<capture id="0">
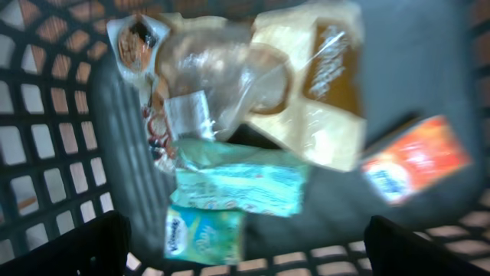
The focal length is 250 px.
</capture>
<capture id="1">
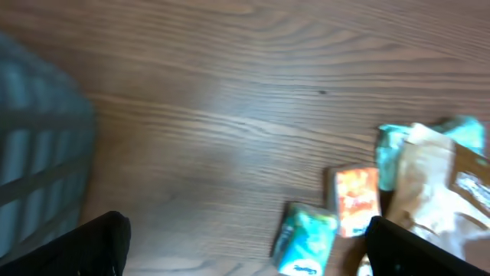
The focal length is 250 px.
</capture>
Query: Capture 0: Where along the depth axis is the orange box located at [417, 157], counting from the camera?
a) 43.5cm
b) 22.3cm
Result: b) 22.3cm
